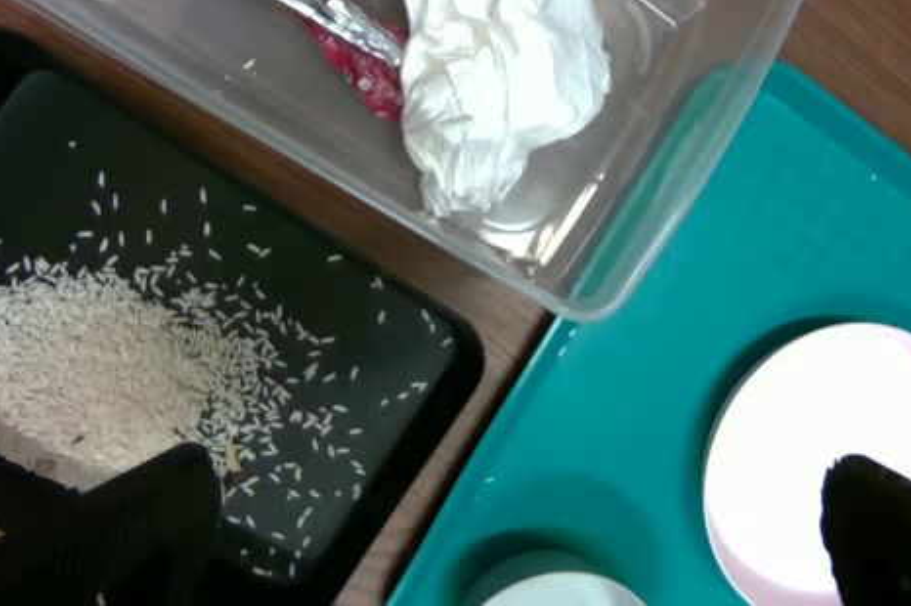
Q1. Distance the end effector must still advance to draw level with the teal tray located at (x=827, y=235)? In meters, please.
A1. 0.282 meters

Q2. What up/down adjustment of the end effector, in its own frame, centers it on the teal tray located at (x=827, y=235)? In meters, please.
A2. down: 0.086 meters

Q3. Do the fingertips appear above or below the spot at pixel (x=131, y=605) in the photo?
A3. above

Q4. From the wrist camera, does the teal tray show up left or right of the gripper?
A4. right

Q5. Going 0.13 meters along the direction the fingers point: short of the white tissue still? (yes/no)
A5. yes

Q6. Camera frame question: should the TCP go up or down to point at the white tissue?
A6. up

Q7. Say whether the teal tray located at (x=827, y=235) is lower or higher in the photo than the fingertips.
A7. higher

